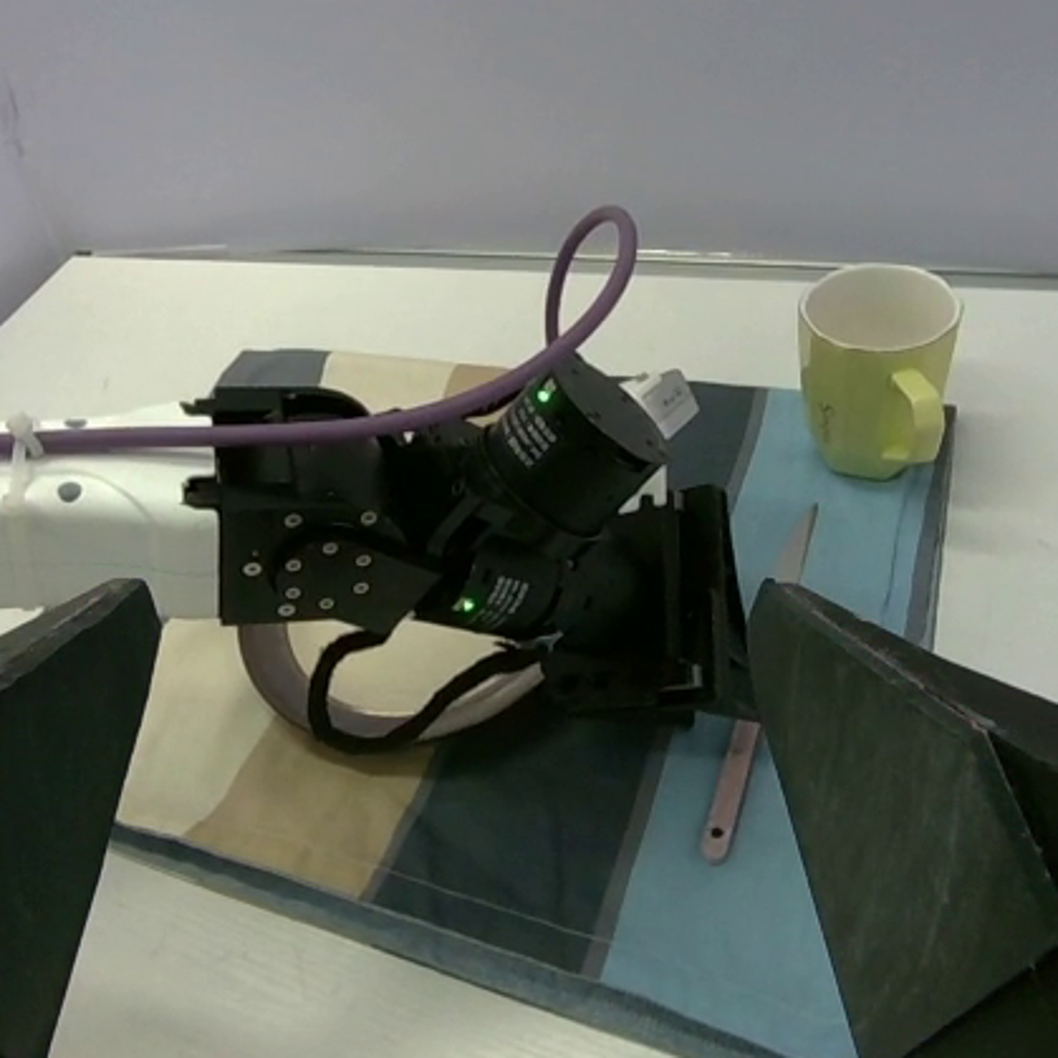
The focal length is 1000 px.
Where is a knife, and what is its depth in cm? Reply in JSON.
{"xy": [743, 741], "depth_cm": 49.3}
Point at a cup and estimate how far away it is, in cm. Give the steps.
Pixel: (877, 324)
Endpoints: (879, 266), (879, 478)
Span in pixels = 478 - 266 = 212 px
Actual span: about 12.3 cm
Distance = focal length * actual span / span in pixels = 1000 * 12.3 / 212 = 58.0 cm
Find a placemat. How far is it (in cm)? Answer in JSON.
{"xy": [518, 854], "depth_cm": 47.8}
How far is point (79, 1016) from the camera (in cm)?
47.2
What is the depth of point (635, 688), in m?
0.423
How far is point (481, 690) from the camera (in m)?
0.534
